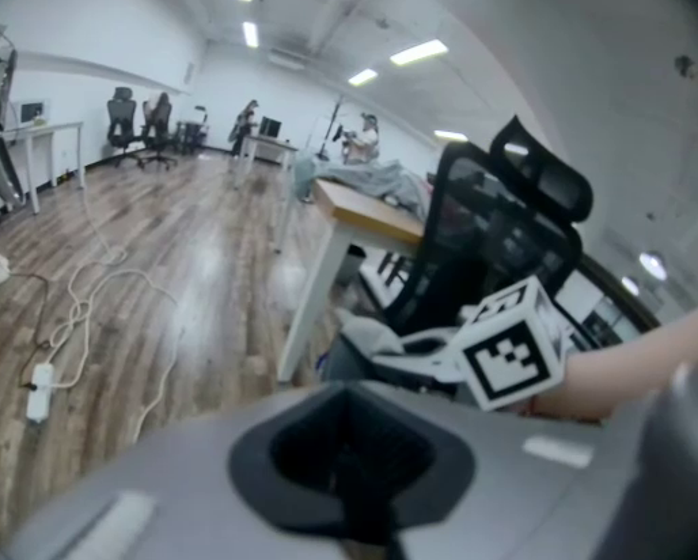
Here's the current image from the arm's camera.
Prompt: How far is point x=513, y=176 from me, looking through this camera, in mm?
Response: 394

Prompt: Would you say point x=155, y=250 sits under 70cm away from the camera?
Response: Nope

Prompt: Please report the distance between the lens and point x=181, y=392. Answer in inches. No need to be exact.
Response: 22

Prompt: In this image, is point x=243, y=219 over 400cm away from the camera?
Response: Nope

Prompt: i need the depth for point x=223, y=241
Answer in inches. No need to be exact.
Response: 56

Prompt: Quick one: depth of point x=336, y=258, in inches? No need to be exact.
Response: 18

